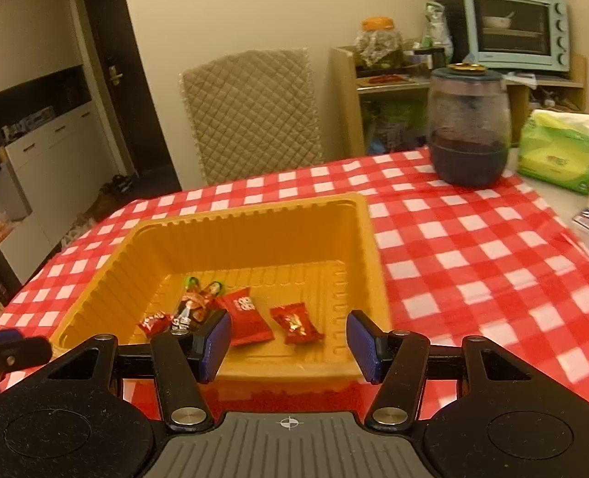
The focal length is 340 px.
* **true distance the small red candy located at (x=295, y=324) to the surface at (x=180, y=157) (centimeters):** 128.3
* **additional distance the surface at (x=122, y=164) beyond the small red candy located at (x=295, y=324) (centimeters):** 262.8
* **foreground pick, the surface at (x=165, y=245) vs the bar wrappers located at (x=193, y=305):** bar wrappers located at (x=193, y=305)
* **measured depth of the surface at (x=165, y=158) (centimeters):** 302.8
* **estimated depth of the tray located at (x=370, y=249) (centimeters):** 26.9
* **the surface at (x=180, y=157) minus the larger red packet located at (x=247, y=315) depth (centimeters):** 109.5
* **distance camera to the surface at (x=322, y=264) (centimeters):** 36.6
